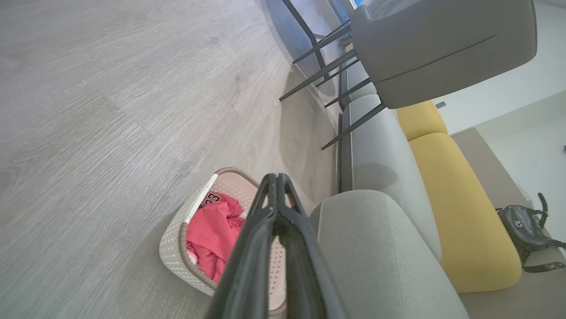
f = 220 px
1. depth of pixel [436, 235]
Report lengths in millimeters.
1040 mm
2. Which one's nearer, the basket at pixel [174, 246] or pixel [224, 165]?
the basket at pixel [174, 246]
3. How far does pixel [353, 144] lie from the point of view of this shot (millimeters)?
1345 mm
